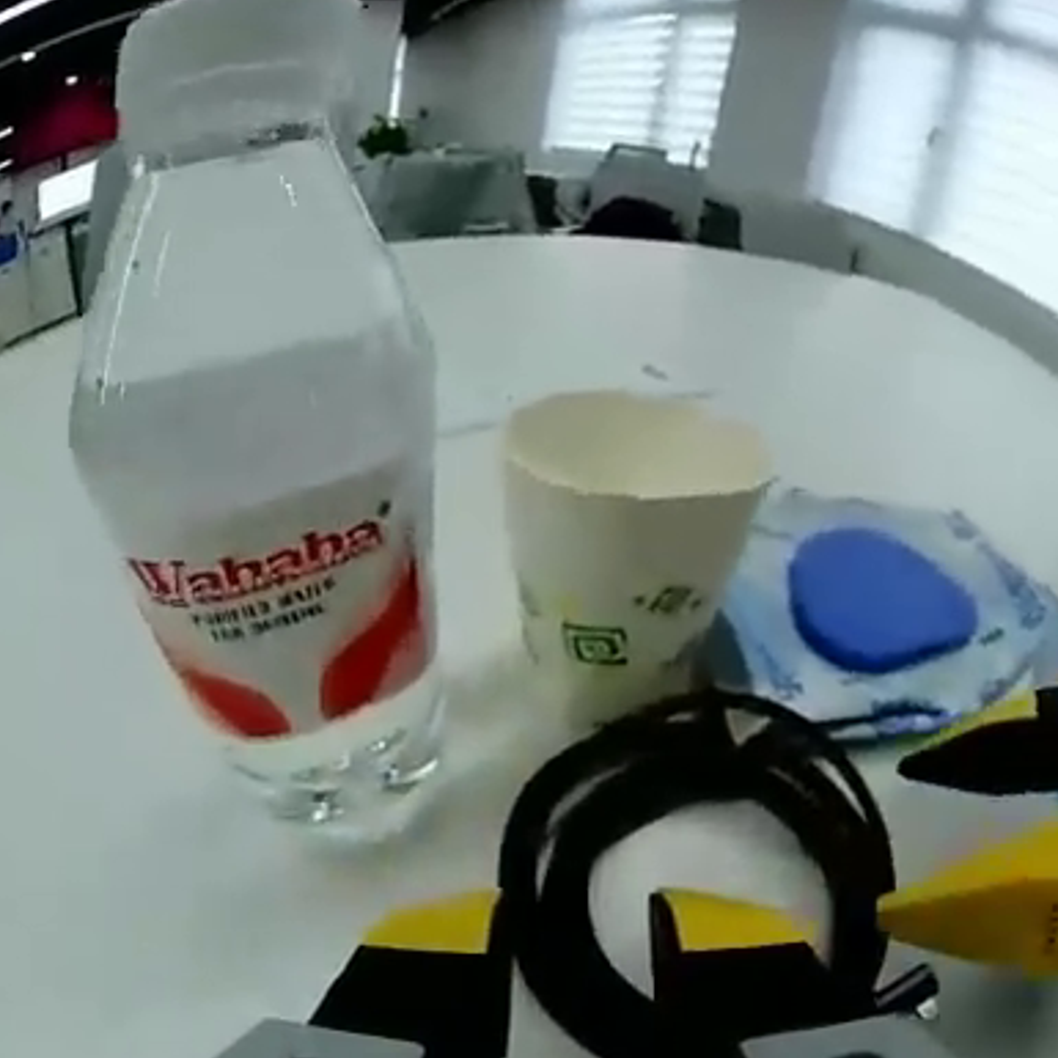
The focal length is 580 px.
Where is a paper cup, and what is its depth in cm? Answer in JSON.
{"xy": [666, 509], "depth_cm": 12.9}
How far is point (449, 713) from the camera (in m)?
0.188
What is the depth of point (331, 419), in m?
0.078
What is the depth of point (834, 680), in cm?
20.8
